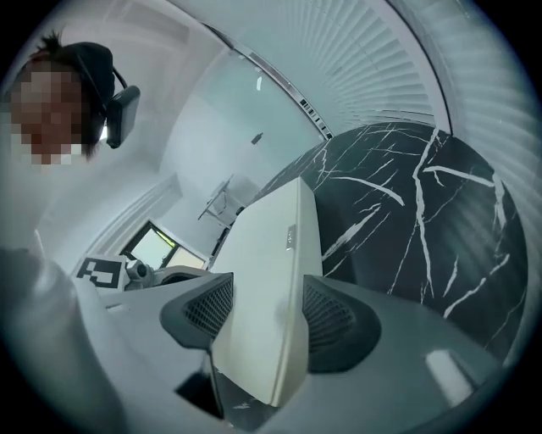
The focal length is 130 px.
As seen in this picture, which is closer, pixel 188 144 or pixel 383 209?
pixel 383 209

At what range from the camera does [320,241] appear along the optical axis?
0.186 metres

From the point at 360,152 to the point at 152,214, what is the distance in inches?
131.86

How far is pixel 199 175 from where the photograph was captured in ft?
7.913

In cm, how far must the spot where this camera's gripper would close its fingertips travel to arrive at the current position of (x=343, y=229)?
13.2

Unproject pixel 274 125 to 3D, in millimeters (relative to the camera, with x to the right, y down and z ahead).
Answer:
(87, -1272, 1644)

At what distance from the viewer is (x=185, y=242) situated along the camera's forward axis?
2.560m

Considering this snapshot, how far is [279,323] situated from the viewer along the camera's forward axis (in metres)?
0.089

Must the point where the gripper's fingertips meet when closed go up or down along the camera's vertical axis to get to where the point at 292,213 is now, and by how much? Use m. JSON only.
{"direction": "up", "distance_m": 0.054}

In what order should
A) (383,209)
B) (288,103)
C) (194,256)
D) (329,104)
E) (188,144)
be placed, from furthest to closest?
1. (194,256)
2. (188,144)
3. (288,103)
4. (329,104)
5. (383,209)

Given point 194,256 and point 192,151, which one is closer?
point 192,151

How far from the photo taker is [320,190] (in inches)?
10.69

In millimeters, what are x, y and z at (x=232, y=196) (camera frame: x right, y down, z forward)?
(-612, -298, 2108)

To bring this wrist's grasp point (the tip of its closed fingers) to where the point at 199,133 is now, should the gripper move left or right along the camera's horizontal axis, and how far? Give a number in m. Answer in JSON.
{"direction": "left", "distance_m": 1.200}

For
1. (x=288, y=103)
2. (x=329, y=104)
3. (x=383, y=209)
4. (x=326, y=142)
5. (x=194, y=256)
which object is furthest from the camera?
(x=194, y=256)

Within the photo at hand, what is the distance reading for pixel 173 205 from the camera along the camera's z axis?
2627 millimetres

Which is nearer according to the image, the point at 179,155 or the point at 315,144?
the point at 315,144

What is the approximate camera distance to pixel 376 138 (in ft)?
0.719

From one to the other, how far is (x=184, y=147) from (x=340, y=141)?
8.996 ft

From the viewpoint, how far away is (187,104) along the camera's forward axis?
1.545 meters

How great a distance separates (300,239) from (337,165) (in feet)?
0.779

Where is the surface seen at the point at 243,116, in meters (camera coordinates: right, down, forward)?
(-0.372, -1.434, 1.609)

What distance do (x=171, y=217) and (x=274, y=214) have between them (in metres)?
3.195

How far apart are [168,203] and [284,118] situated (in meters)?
2.974

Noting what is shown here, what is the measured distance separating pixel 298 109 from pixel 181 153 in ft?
7.438

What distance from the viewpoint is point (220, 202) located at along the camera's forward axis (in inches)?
111.44

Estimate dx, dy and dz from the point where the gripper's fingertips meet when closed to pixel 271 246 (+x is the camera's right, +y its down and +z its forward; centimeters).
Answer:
(1.1, -0.9, 6.3)
